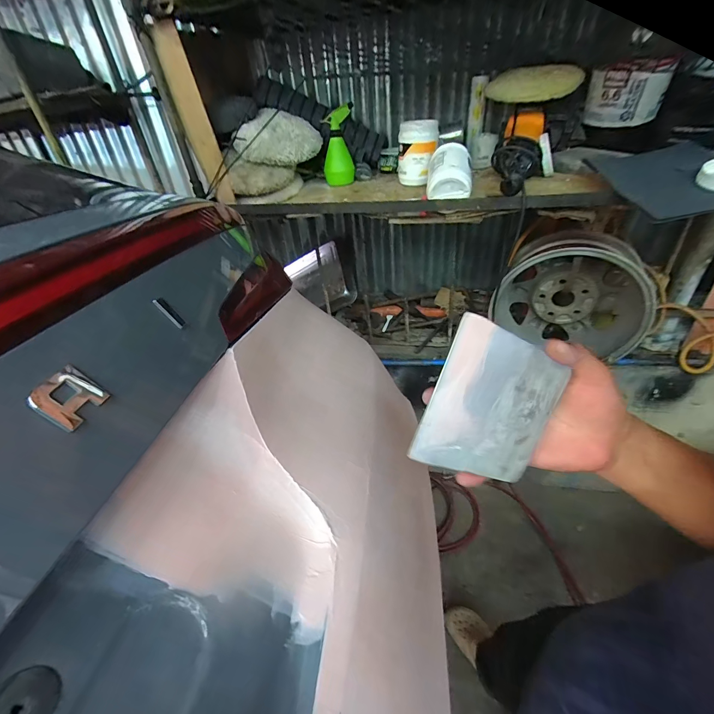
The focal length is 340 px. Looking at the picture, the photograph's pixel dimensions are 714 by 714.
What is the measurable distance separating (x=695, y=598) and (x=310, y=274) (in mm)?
1245

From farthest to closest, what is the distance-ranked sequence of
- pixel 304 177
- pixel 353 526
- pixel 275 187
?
pixel 304 177
pixel 275 187
pixel 353 526

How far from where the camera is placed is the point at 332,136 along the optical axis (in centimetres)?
94.1

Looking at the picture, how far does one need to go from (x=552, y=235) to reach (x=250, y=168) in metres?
0.84

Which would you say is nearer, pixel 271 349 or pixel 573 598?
pixel 271 349

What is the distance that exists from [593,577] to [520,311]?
101.5 centimetres

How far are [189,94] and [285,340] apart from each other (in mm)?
750

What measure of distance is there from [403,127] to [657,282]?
2.921ft

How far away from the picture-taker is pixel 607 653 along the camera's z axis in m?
0.30

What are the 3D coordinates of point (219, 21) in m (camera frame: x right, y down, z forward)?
(-0.411, -0.996, 1.010)

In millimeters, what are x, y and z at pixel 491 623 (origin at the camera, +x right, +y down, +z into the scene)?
(475, 945, 1189)

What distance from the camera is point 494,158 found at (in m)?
0.79

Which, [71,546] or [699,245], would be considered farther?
[699,245]

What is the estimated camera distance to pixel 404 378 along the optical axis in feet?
4.36

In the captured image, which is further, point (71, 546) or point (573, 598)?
point (573, 598)

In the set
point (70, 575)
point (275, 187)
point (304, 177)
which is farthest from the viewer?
point (304, 177)

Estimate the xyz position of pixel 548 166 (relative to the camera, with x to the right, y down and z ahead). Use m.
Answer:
(0.460, -0.457, 0.823)

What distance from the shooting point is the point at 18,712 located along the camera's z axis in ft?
0.55

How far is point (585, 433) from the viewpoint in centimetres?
30.1

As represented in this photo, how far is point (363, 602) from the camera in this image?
29.3 cm

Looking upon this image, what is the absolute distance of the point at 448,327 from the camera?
126.4cm

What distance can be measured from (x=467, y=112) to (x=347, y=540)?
111.5 centimetres

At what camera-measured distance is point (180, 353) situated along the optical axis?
2.200 ft
